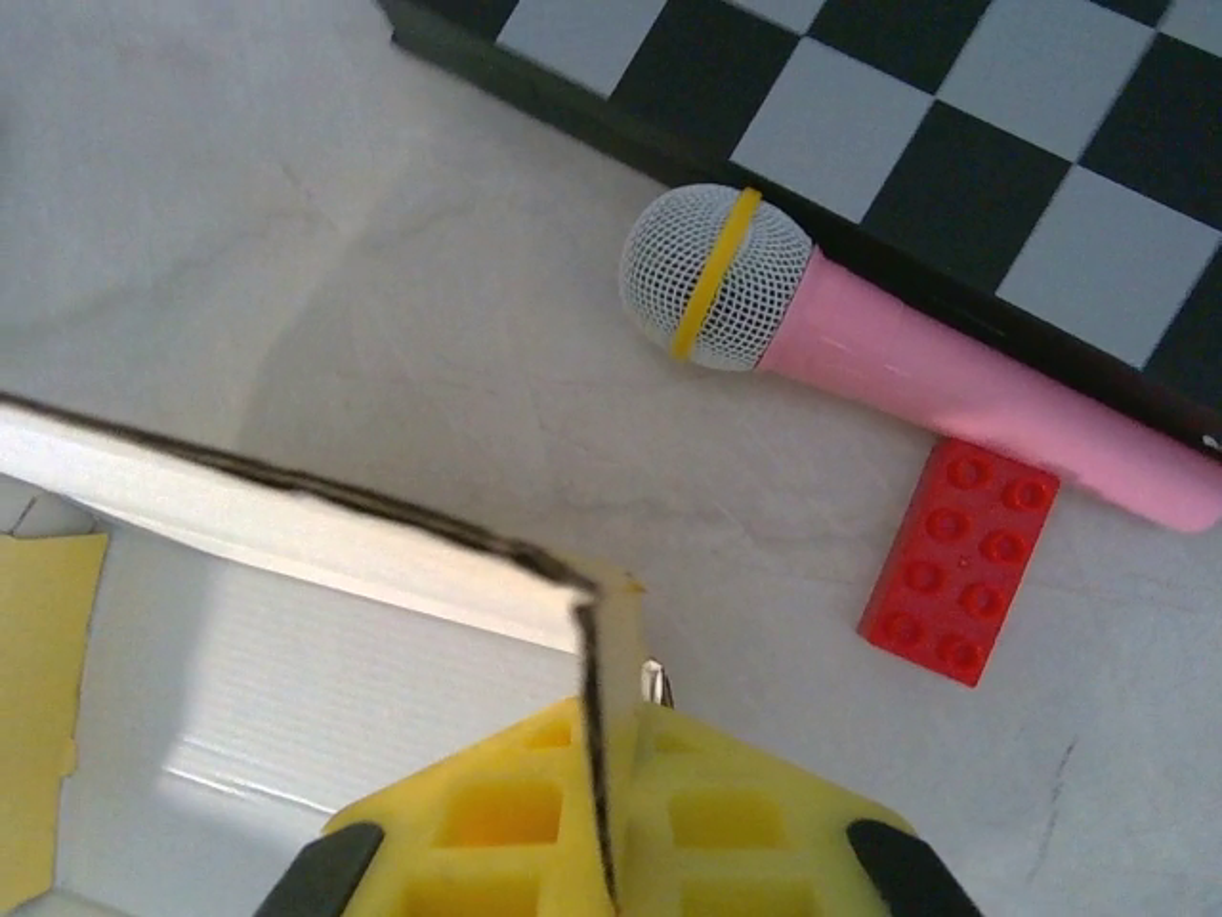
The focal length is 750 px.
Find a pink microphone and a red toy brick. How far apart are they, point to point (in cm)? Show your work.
Pink microphone: pixel (791, 314), depth: about 19.9 cm
Red toy brick: pixel (982, 505), depth: about 20.9 cm
Gap in the image plane: about 7.6 cm
Depth gap = 20.9 - 19.9 = 1.0 cm
Straight-line distance = sqrt(gap in the image plane^2 + depth gap^2) = sqrt(7.6^2 + 1.0^2) = 7.7 cm
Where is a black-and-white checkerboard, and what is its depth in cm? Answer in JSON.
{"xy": [1024, 144], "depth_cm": 19.5}
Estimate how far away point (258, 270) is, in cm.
27.1
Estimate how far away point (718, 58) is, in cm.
20.9
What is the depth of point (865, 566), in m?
0.23
